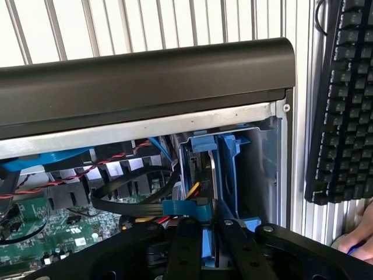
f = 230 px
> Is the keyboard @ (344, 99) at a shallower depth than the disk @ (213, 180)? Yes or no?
No.
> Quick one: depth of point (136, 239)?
9.3 cm.
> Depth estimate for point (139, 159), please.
21.4 cm.
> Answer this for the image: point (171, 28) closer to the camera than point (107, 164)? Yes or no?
No.
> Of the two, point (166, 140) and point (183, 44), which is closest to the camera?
Point (166, 140).
